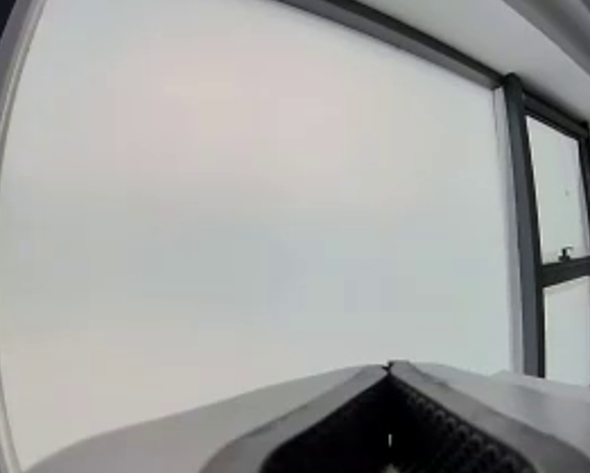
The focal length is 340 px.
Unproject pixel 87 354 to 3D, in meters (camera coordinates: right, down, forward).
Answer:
(-0.410, 0.229, 0.641)

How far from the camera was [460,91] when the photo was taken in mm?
1141

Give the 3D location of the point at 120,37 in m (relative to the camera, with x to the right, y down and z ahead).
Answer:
(-0.412, -0.430, 0.690)

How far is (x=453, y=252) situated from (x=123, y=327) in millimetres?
952

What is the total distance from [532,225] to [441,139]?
0.518 metres

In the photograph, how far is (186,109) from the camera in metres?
0.750

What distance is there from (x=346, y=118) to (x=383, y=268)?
43.6 cm

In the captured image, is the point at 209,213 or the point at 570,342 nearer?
the point at 209,213

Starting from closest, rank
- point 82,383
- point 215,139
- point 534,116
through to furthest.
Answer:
1. point 82,383
2. point 215,139
3. point 534,116

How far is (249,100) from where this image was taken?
811mm

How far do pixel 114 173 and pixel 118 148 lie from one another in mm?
53

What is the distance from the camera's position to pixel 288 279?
822 millimetres

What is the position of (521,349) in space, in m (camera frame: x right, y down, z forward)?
(0.864, 0.475, 1.134)

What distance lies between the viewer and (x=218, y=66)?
781 mm

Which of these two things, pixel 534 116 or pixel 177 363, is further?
pixel 534 116

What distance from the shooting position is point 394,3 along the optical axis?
86.2 centimetres

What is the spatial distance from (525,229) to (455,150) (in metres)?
0.435

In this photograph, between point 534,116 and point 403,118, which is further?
point 534,116

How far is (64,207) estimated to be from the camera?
64.2 cm

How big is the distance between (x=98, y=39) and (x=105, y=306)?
1.835ft

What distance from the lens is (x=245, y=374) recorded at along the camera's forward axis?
0.763 m

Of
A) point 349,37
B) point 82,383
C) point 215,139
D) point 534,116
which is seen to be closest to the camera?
point 82,383

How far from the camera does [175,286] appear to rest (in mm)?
720
